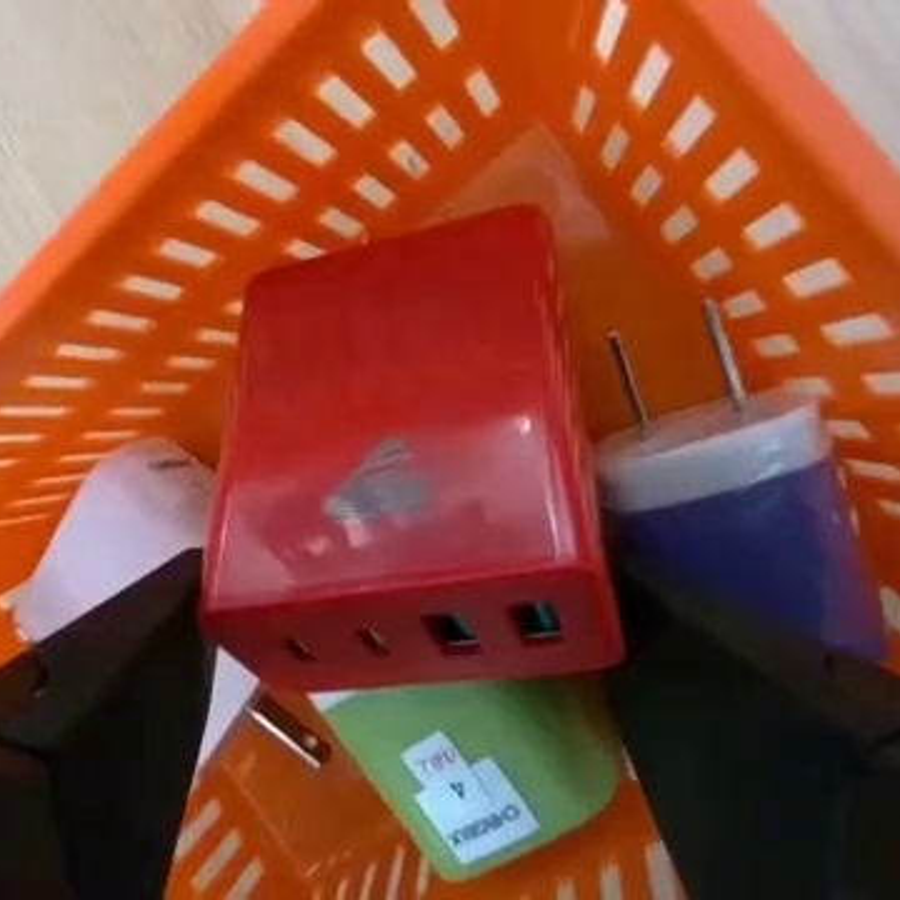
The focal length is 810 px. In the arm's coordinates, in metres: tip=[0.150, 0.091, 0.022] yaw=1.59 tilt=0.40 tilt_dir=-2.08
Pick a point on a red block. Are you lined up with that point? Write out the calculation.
Red block: pixel (403, 536)
Going straight down, the gripper lands at: (416, 584)
Error right in the image: about 0.005 m
Error up in the image: about 0.014 m
Image right, in the arm's axes = (cos(yaw), sin(yaw)) = (cos(1.59), sin(1.59)) = (-0.019, 1.000)
Image up, in the arm's axes = (-sin(yaw), cos(yaw)) = (-1.000, -0.019)
Move = error right * image right + error up * image up = 0.005 * (-0.019, 1.000) + 0.014 * (-1.000, -0.019) = (-0.014, 0.005) m
New position = tip + move = (0.150, 0.091) + (-0.014, 0.005) = (0.136, 0.096) m
Length of the move = sqrt((-0.014)^2 + 0.005^2) = 0.015 m
Lined up (within 0.02 m)? 0.015 < 0.02, so yes
